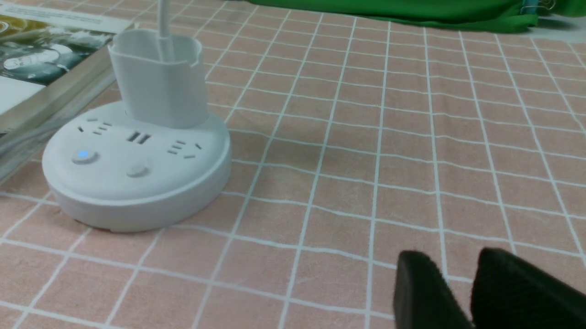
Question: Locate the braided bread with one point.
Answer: No braided bread visible.

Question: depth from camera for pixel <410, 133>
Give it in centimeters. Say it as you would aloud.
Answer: Thirty-seven centimetres.

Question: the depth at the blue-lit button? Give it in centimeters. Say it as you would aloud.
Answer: Twenty-eight centimetres.

